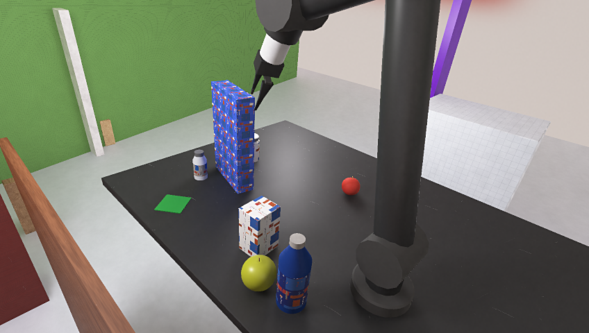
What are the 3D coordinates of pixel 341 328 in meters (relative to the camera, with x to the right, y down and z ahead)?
(0.094, 0.326, 0.632)

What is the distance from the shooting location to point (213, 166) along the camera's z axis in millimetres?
1152

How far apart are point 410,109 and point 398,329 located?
0.444 metres

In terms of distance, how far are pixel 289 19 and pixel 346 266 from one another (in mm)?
571

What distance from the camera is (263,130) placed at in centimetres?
146.9

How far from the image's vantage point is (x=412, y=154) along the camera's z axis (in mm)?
535

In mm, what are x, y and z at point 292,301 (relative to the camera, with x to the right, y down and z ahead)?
(-5, 272, 633)

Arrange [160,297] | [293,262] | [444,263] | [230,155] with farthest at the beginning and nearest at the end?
1. [160,297]
2. [230,155]
3. [444,263]
4. [293,262]

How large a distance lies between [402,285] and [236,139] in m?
0.577

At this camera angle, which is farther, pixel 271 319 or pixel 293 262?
pixel 271 319

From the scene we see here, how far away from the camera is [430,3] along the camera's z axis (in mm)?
450

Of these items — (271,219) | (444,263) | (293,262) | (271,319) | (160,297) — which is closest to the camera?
(293,262)

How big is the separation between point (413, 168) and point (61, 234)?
613 millimetres

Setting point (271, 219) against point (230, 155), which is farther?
point (230, 155)

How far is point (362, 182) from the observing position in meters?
1.133

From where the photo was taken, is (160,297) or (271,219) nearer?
(271,219)

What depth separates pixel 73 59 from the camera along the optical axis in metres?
2.361

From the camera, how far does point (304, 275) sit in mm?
604

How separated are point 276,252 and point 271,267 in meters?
0.125

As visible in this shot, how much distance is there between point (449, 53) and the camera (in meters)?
2.157

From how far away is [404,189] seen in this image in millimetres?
559

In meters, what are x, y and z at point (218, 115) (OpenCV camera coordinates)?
(-0.243, -0.163, 1.005)

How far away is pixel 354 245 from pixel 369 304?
200 mm
